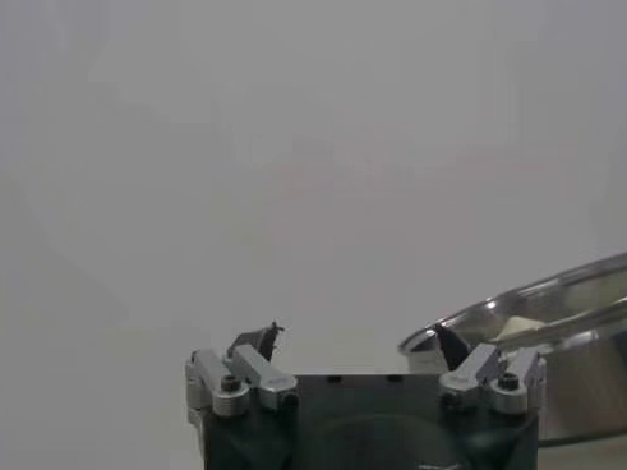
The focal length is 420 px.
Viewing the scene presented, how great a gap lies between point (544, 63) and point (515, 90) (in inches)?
3.53

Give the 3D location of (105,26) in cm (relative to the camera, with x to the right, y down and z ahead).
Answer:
(-33.1, -33.3, 68.5)

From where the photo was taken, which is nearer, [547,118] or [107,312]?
[107,312]

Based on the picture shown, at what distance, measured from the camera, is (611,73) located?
31.02 inches

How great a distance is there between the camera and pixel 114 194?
25.67 inches

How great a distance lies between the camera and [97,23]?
0.683 metres

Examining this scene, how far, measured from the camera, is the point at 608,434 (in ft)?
0.831

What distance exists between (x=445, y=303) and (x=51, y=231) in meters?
0.615

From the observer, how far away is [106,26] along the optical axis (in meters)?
0.685

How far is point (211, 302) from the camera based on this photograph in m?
0.645

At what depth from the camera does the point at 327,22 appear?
738mm

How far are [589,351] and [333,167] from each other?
1.644 ft

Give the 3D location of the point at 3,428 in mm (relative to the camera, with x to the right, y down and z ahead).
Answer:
(-428, 267, 597)

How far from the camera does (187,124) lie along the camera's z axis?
2.233 ft

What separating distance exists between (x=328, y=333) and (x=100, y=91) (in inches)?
20.49

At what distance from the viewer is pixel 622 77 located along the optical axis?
789 millimetres

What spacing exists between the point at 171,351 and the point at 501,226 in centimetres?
57.2

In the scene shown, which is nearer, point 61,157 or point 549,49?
point 61,157

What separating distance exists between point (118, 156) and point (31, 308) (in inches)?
9.93

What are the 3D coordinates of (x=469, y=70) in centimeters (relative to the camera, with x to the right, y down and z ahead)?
(28.7, -30.1, 75.6)
